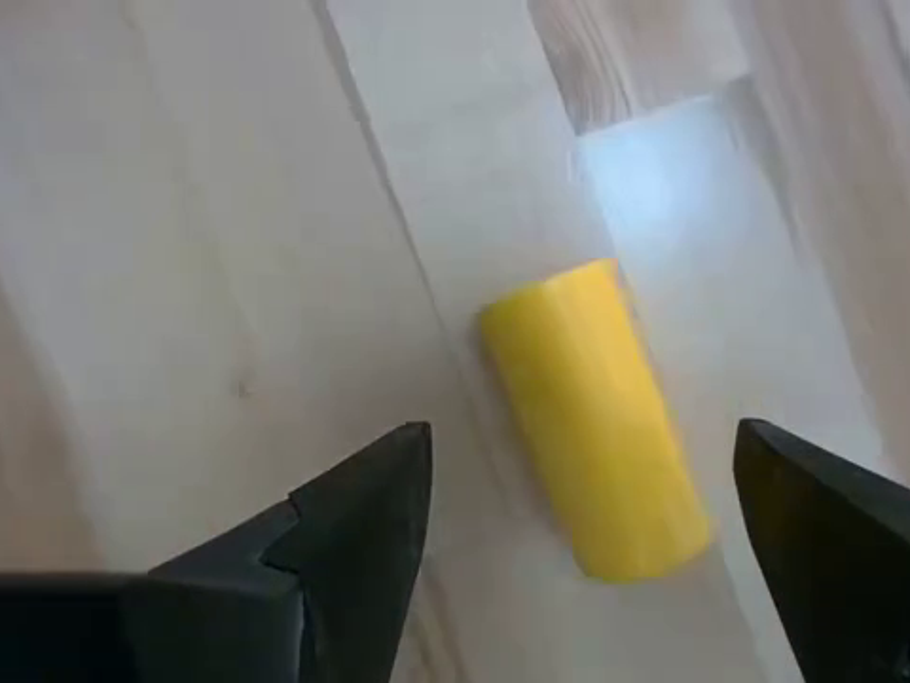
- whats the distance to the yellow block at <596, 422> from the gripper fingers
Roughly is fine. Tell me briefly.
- It measures 0.01 metres.
